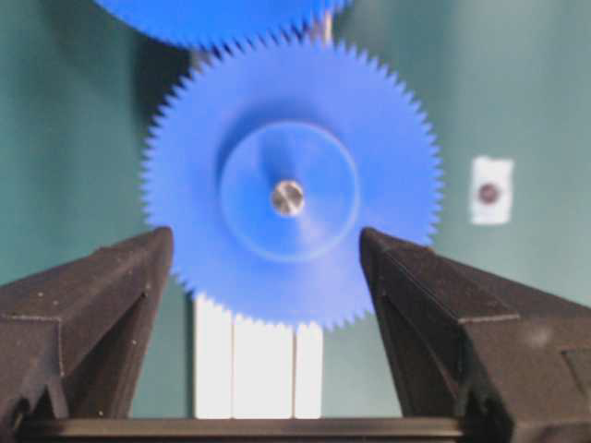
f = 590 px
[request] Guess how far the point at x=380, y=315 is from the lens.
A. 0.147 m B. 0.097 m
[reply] A.
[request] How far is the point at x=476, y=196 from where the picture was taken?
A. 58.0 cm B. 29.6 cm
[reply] B.
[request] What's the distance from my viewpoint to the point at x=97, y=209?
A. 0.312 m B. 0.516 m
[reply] A.
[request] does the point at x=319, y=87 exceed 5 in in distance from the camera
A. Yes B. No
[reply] A.
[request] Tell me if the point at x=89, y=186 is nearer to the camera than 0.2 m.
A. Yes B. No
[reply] B.
